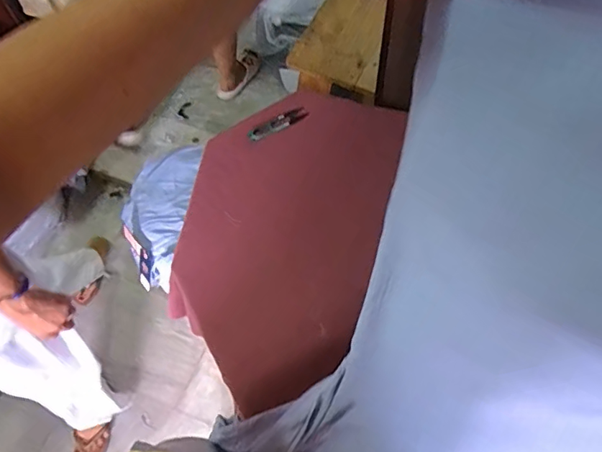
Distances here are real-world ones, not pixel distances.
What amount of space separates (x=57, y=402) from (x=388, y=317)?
991mm

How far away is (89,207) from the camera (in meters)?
1.710

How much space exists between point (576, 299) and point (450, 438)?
0.219 metres

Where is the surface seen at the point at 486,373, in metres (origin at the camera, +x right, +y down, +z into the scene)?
(0.149, 0.119, 0.394)

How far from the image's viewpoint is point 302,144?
778 millimetres

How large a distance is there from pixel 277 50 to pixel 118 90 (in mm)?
1488

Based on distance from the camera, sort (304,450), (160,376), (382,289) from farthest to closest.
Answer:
(160,376) → (304,450) → (382,289)

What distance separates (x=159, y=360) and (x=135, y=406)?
0.140 metres

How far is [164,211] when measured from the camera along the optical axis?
1060 millimetres

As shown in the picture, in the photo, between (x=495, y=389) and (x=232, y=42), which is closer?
(x=495, y=389)

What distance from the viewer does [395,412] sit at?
1.593 feet

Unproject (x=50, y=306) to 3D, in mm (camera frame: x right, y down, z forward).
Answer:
(-372, 119, 728)

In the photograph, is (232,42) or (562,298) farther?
(232,42)

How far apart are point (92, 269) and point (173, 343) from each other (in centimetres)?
32.8

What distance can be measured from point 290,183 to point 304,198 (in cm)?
3.6

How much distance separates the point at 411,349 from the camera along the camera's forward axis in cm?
44.5

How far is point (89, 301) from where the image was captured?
156.2cm

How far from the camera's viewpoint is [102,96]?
0.915 ft

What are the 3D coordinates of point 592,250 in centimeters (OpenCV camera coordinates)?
(16.8, 1.4, 28.3)

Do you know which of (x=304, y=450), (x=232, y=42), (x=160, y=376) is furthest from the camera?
(x=232, y=42)

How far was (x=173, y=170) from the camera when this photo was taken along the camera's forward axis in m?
1.103

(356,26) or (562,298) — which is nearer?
(562,298)

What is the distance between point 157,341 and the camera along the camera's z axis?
4.943 ft
